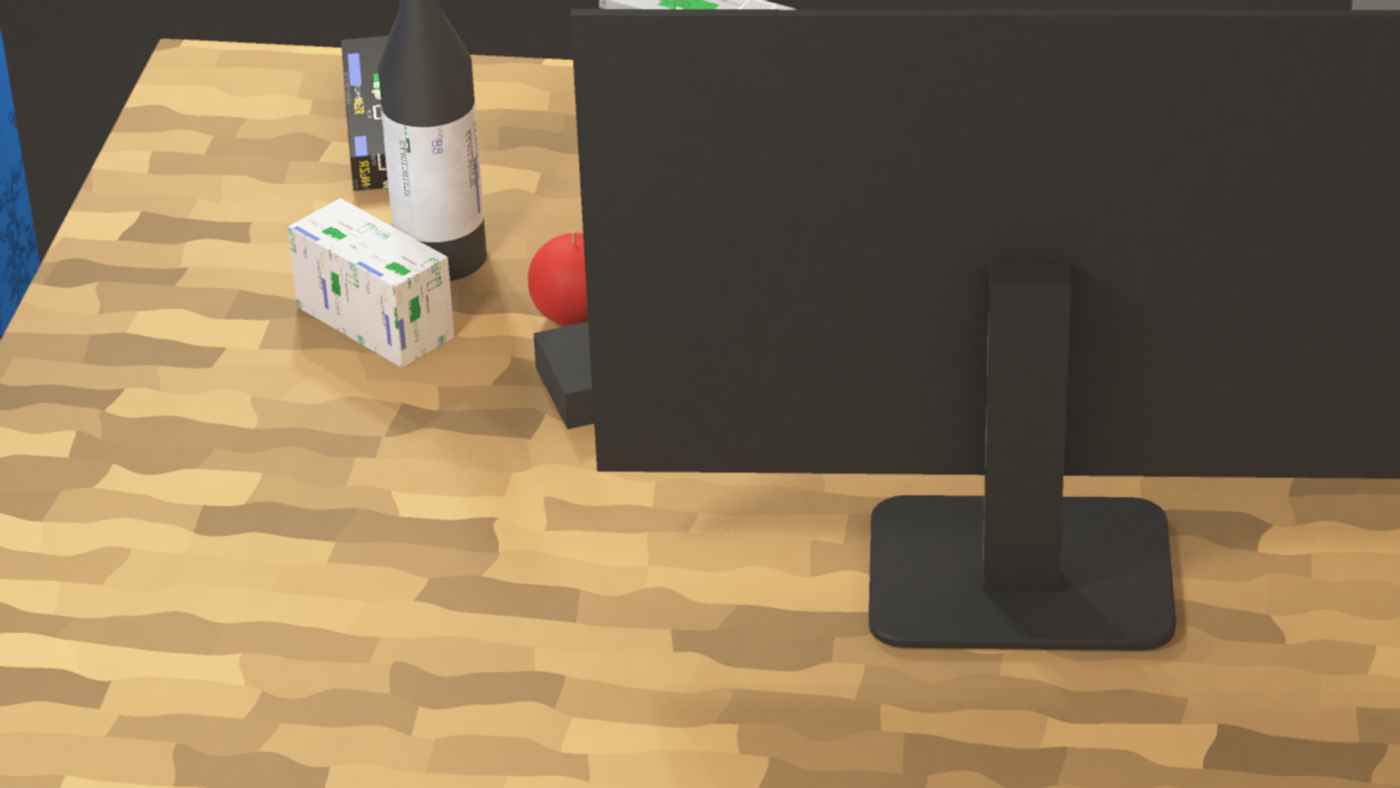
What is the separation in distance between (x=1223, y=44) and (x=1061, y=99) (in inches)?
4.44

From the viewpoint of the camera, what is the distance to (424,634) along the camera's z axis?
8.506ft

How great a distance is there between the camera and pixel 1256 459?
254.7 centimetres

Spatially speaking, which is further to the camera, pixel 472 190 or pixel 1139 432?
pixel 472 190

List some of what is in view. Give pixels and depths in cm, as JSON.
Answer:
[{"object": "box", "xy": [371, 282], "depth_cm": 283.5}]

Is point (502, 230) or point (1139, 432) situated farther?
point (502, 230)

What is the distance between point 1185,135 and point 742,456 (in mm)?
406

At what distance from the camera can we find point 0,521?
8.908 feet

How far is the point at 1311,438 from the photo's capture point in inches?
99.75

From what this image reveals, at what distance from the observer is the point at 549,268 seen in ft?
9.38

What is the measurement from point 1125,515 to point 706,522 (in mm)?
312

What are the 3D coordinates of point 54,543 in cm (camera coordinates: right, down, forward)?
(-48.4, 11.2, 269.1)

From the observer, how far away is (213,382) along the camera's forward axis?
2.85m

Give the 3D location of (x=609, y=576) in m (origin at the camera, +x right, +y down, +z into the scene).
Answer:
(-0.067, 0.134, 2.640)

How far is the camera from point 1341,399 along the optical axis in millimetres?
2512

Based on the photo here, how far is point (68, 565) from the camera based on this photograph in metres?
2.67

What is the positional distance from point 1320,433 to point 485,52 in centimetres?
214.1
